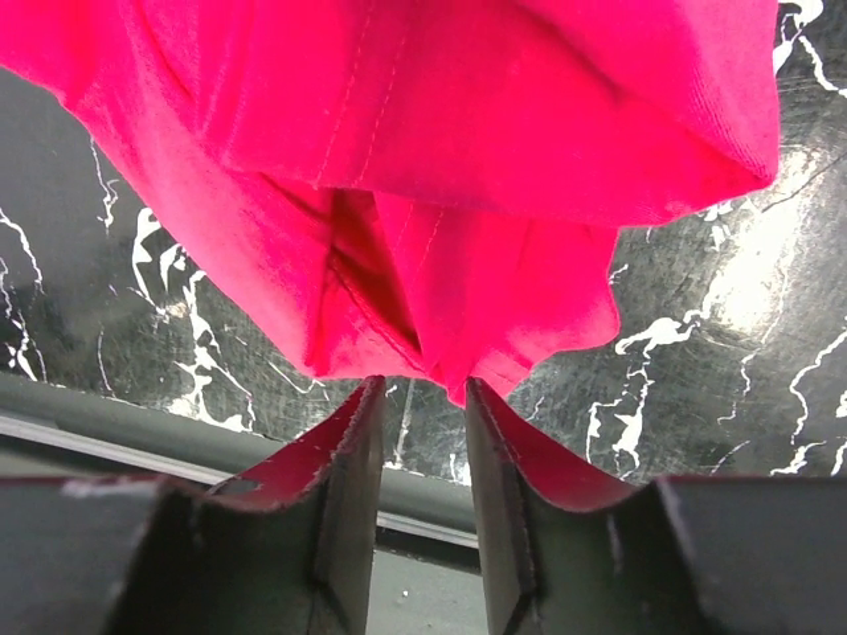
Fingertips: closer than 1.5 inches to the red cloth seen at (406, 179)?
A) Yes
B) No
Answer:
B
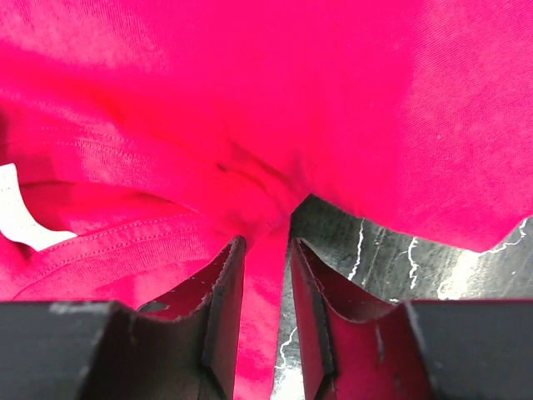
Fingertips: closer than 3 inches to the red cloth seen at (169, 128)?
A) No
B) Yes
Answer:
B
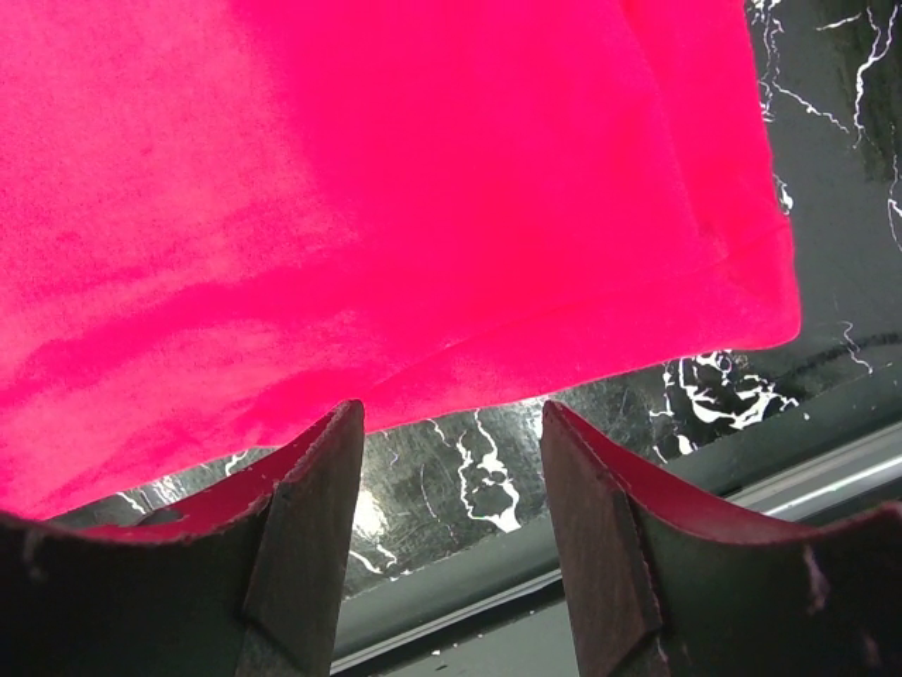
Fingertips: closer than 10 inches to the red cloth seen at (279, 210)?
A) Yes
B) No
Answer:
A
